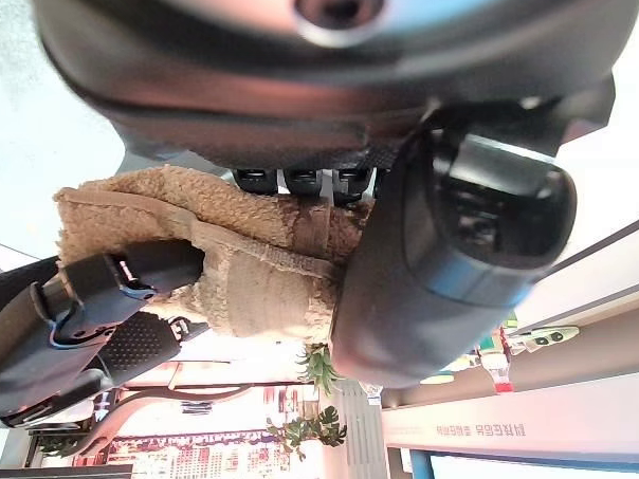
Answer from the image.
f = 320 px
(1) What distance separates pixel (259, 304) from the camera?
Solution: Its depth is about 11.9cm.
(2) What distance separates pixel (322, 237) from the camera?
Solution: Its depth is about 11.0cm.
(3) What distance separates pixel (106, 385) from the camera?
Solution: Its depth is about 19.7cm.
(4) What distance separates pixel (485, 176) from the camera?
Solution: Its depth is about 5.7cm.
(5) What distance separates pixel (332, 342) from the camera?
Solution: Its depth is about 10.4cm.
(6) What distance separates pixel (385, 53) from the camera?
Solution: Its depth is about 4.6cm.
